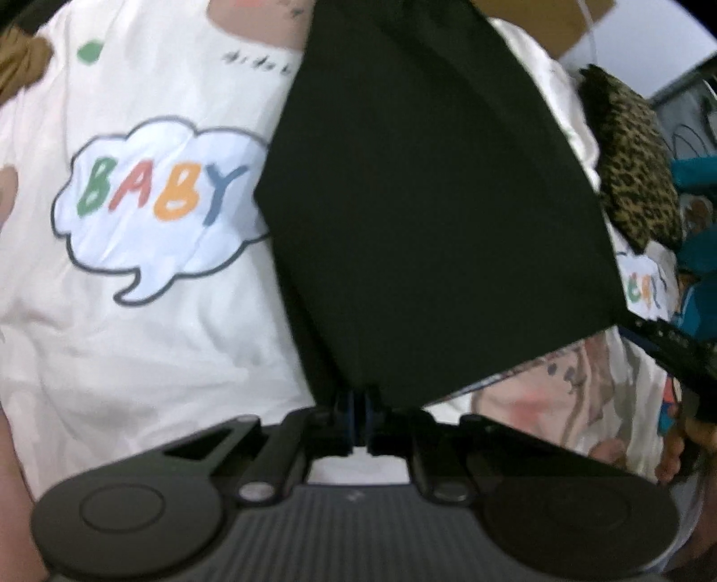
camera depth of the spot at pixel (x=167, y=252): 15.4 centimetres
depth to the black garment at (x=426, y=201): 19.3 centimetres
estimated 3D distance, the spot at pixel (x=468, y=106) to the black garment at (x=426, y=201): 11.0 centimetres
the spot at pixel (x=310, y=159) camera distance: 17.9 centimetres
farther item, the spot at pixel (x=468, y=106) vs the spot at pixel (x=136, y=294): the spot at pixel (x=468, y=106)
depth reading for the spot at pixel (x=298, y=399): 16.7 centimetres
